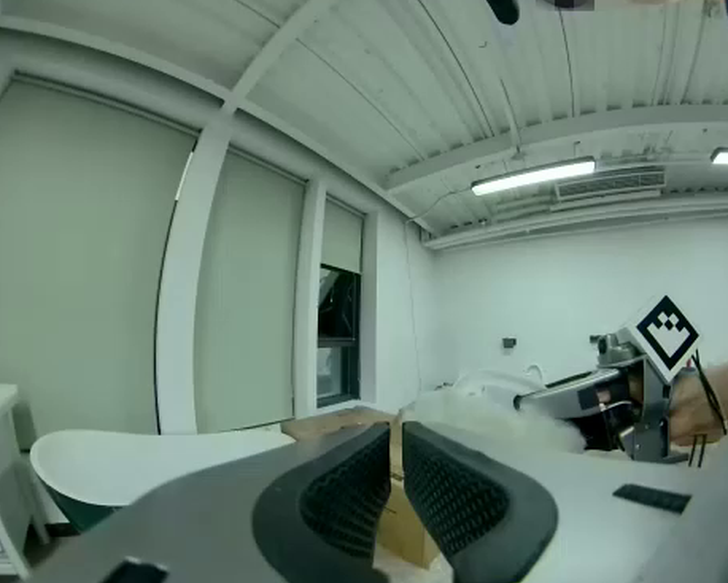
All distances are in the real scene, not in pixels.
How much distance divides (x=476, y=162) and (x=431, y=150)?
0.428 metres

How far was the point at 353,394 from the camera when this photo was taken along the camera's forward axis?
2.425m

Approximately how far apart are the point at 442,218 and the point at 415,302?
4.243ft

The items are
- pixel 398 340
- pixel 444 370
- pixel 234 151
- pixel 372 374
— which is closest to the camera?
pixel 234 151

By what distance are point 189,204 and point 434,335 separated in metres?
3.106

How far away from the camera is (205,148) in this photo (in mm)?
1290

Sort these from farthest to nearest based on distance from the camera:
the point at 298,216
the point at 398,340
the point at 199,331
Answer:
the point at 398,340 > the point at 298,216 > the point at 199,331

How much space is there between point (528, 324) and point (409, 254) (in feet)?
5.799

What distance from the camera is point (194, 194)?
125.2cm

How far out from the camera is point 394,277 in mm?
2693

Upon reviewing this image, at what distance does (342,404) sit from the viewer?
2218 millimetres

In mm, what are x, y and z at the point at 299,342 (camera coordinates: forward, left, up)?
(1829, 505, -392)

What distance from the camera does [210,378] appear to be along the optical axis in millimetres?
1333

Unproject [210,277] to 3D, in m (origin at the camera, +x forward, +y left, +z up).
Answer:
(1.420, 0.976, 0.100)

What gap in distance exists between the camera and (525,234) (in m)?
2.692

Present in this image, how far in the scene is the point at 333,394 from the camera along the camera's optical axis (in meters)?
2.415

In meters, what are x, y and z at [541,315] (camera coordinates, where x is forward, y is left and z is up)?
(2.485, -2.181, -0.272)

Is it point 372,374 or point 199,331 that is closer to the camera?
point 199,331

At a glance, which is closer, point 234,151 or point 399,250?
point 234,151

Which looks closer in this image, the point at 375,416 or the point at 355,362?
the point at 375,416

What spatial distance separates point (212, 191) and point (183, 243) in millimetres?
379

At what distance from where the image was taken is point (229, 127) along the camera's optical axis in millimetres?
1378

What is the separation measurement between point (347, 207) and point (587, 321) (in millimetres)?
3053
